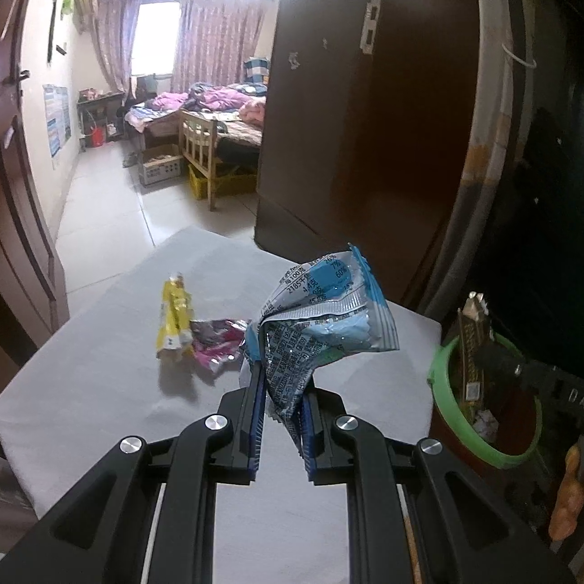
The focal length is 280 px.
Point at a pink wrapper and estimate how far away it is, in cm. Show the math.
Position in the image: (218, 346)
Endpoints: (219, 319), (221, 373)
Size in the image = sqrt((221 - 219)**2 + (373 - 319)**2) = 54 px
Actual size ~ 6.8 cm
Depth = focal length * actual size / size in the image = 280 * 6.8 / 54 = 35.3 cm
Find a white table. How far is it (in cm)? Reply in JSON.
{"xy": [101, 404], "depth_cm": 26.3}
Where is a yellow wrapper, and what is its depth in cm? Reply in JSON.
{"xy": [174, 319], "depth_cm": 31.6}
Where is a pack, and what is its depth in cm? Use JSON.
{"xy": [473, 342], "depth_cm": 16.8}
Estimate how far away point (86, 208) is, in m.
1.460
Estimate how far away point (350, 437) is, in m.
0.070
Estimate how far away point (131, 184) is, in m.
1.743
